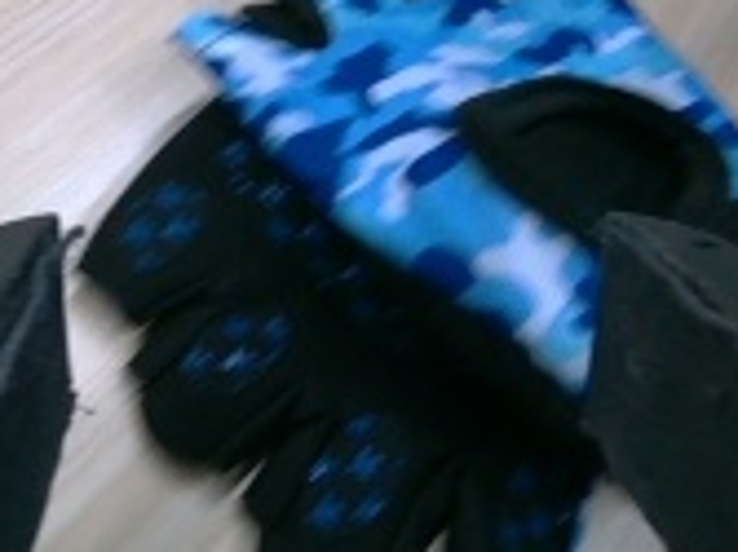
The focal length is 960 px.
please estimate depth for pixel [121, 306]
a: 15.1 centimeters b: 50.7 centimeters c: 27.7 centimeters
a
Tell me the distance between pixel [121, 306] and pixel [660, 492].
a: 9.0 centimeters b: 15.7 centimeters
a
Which is nearest the camera out of pixel [50, 33] and pixel [121, 510]?
a: pixel [121, 510] b: pixel [50, 33]
a
Which is nearer to the camera, would you say: pixel [660, 492] or pixel [603, 470]?
a: pixel [603, 470] b: pixel [660, 492]
b
So how far is pixel [121, 510] from pixel [581, 536]?
a: 23.0 centimeters b: 40.7 centimeters c: 13.0 centimeters d: 7.3 centimeters
d
From the camera, how far is pixel [223, 218]?
a: 10.8 centimeters b: 15.8 centimeters
b
From where this photo was taken, how far away is pixel [581, 536]?
a: 16.1 centimeters b: 72.0 centimeters c: 152.2 centimeters d: 34.0 centimeters
a
dist pixel [50, 33] to pixel [603, 470]?
a: 12.3 centimeters b: 20.6 centimeters
a
